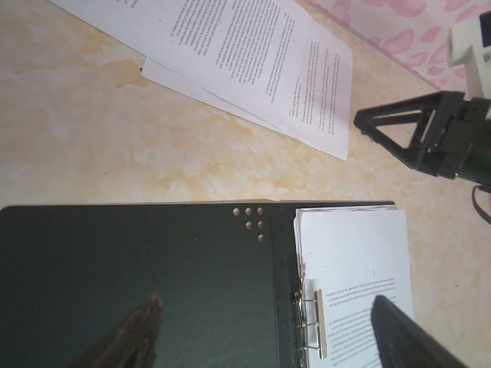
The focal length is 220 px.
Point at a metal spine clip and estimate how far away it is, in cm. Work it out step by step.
Position in the image: (299, 295)
Endpoints: (298, 312), (323, 311)
Size in pixels = √((323 - 298)² + (312 - 311)²) = 25 px
Real size ≈ 2.9 cm
Distance = focal length × real size / size in pixels = 220 × 2.9 / 25 = 25.5 cm
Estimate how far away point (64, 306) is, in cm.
17.1
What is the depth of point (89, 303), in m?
0.178
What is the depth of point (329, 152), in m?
0.334
